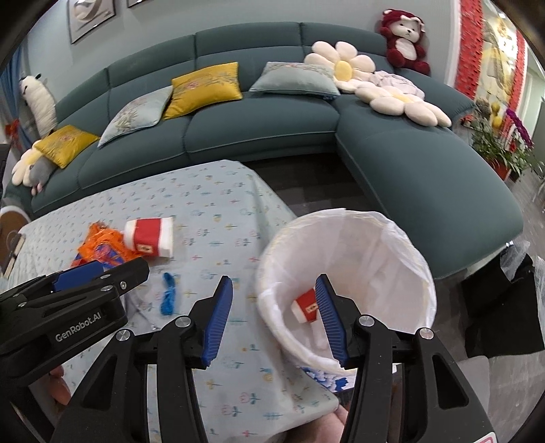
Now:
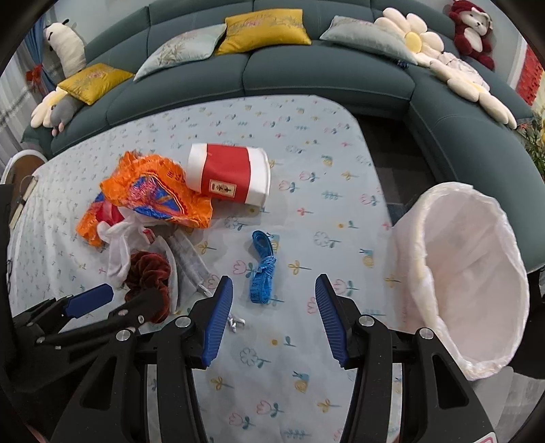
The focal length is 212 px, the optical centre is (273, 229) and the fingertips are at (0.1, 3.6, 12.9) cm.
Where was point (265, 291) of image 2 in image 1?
[168, 308]
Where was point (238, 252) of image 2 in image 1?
[158, 287]
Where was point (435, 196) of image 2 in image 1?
[293, 228]
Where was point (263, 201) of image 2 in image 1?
[169, 254]
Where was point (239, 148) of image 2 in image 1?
[156, 219]
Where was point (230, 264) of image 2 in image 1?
[153, 294]
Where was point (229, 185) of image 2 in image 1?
[148, 246]
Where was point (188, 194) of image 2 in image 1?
[130, 252]
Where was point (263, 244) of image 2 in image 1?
[171, 281]
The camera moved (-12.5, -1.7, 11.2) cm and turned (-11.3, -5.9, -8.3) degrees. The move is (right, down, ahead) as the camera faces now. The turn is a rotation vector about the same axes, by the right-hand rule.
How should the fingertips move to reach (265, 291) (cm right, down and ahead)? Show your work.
Same point in image 1: (168, 308)
Lens distortion: too large to triangulate
Depth by eye ≈ 18.0 cm
Right of the camera = (x − centre x) × depth / focal length = (265 − 273) × 18.0 / 212 = -0.7 cm
Down from the camera = (y − centre y) × depth / focal length = (291 − 229) × 18.0 / 212 = 5.3 cm
Offset = (right, down, depth) − fingertips = (-0.7, 5.3, 18.0) − (0.1, 3.6, 12.9) = (-0.8, 1.7, 5.1) cm
Between the fingers? no
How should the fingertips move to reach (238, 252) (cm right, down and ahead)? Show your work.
Same point in image 1: (158, 287)
Lens distortion: too large to triangulate
Depth by eye ≈ 21.0 cm
Right of the camera = (x − centre x) × depth / focal length = (238 − 273) × 21.0 / 212 = -3.5 cm
Down from the camera = (y − centre y) × depth / focal length = (252 − 229) × 21.0 / 212 = 2.3 cm
Offset = (right, down, depth) − fingertips = (-3.5, 2.3, 21.0) − (0.1, 3.6, 12.9) = (-3.6, -1.3, 8.1) cm
Between the fingers? no
